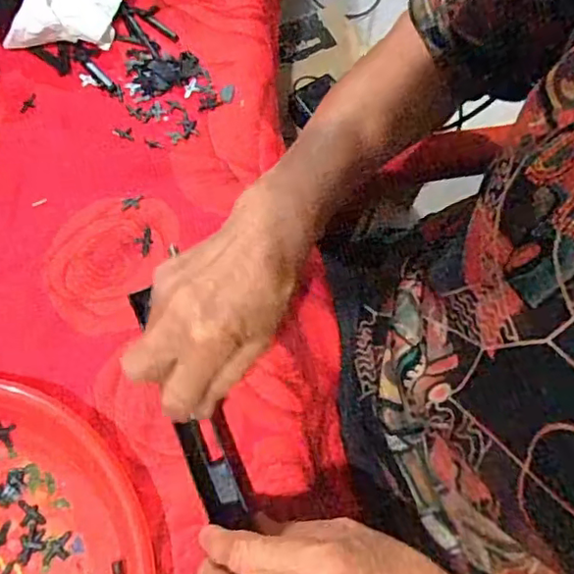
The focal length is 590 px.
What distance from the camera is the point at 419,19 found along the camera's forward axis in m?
0.37

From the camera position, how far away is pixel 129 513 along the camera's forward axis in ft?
1.19

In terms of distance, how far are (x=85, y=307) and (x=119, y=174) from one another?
0.11 metres

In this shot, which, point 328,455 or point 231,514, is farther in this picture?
point 328,455

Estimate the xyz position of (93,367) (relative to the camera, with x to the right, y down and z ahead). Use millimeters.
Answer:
(-133, 55, 397)

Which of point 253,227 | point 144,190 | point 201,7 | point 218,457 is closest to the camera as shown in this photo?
point 253,227

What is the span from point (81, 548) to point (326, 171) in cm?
26.4

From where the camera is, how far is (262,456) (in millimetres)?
383

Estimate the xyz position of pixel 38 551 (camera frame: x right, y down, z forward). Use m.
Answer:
(-0.145, 0.154, 0.345)

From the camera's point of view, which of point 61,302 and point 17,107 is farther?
point 17,107

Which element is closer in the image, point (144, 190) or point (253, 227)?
point (253, 227)

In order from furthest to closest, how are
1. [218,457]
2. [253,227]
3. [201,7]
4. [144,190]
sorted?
1. [201,7]
2. [144,190]
3. [218,457]
4. [253,227]

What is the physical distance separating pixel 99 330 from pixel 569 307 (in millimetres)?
289

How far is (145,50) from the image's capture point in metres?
0.50

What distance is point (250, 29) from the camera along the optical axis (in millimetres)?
519

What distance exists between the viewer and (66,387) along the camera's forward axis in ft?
1.27

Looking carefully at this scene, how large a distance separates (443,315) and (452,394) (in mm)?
48

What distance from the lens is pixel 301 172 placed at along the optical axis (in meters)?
0.35

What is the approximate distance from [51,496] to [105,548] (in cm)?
4.5

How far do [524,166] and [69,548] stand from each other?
1.056ft

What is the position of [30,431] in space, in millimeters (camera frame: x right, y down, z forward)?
(-164, 92, 370)

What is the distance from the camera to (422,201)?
1.810 feet

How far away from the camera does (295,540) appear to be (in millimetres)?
307
